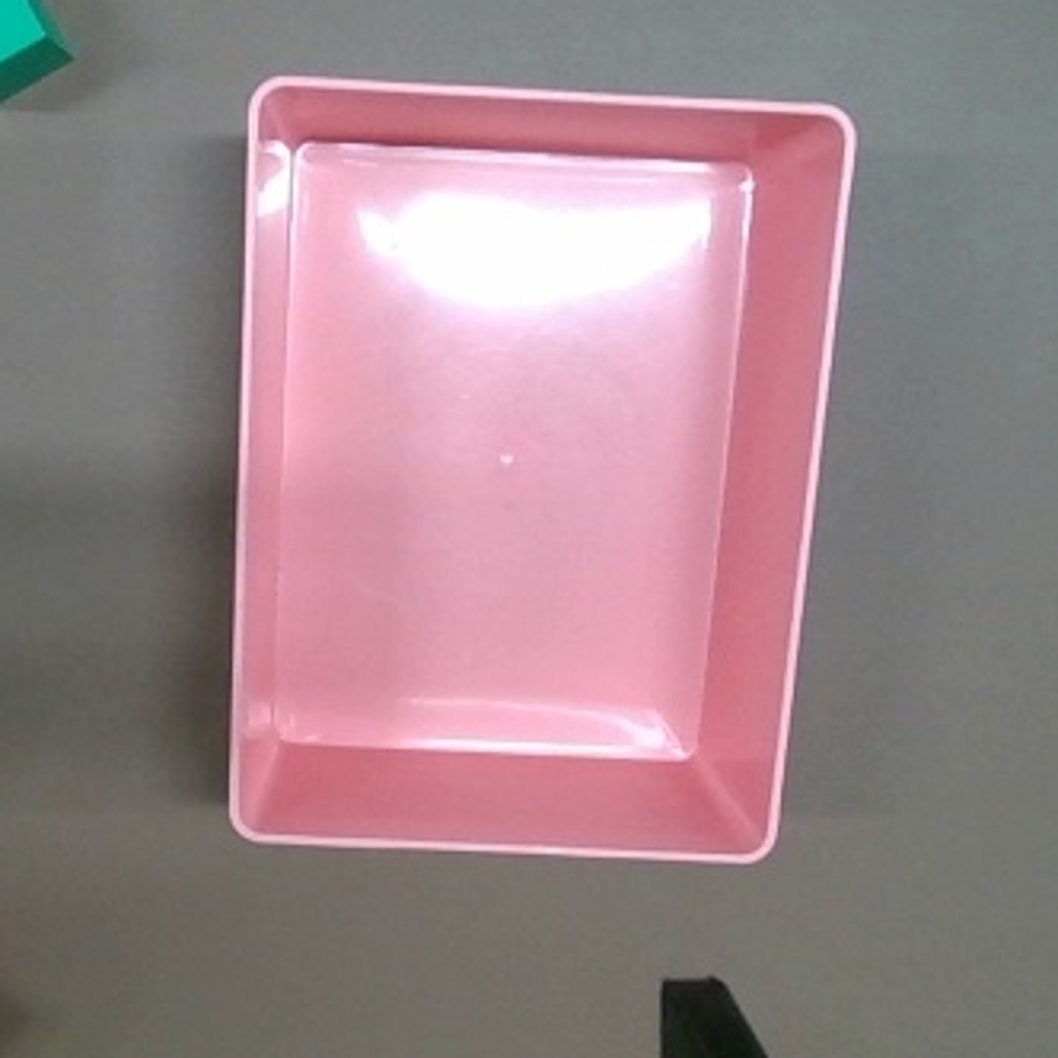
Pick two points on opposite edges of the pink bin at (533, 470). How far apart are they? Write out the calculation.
True size ≈ 32.5 cm
Edges: (513, 849), (553, 95)
Apparent size = √((553 - 513)² + (849 - 95)²) = 755 px
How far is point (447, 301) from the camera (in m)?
0.594
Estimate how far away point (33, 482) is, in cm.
61.3
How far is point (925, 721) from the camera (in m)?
0.636
